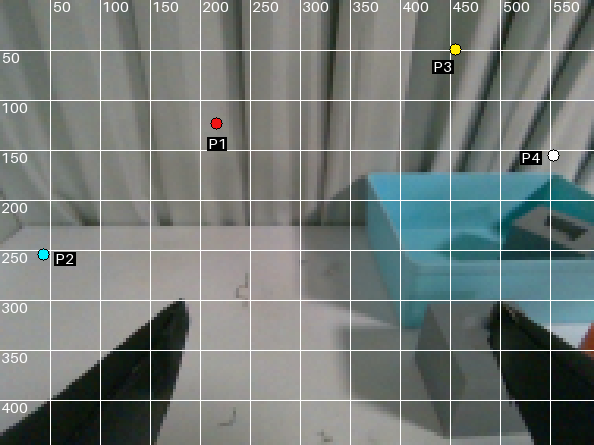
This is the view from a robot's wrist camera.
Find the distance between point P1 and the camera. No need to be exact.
21 inches
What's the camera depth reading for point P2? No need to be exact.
22 inches
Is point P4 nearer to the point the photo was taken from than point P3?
Nope
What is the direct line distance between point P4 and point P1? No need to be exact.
21 inches
